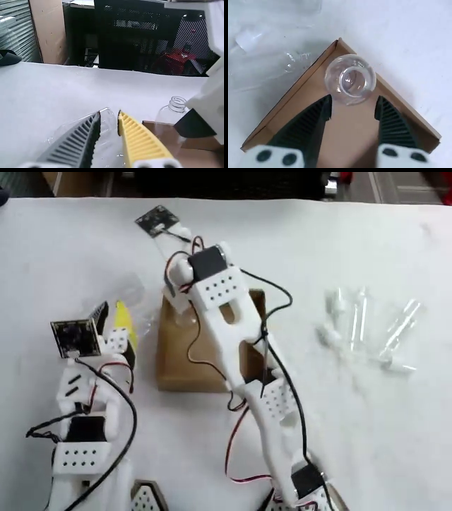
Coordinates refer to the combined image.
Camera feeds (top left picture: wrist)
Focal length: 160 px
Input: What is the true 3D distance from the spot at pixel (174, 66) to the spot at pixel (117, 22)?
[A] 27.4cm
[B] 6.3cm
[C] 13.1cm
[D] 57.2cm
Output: A
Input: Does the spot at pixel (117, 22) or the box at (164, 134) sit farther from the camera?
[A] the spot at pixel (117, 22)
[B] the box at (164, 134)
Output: A
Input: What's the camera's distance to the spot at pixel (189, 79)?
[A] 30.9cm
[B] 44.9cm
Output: B
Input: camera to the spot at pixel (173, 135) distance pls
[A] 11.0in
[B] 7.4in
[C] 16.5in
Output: B
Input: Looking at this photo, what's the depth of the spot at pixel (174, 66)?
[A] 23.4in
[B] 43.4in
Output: A
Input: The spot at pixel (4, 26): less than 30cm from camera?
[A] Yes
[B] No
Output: B
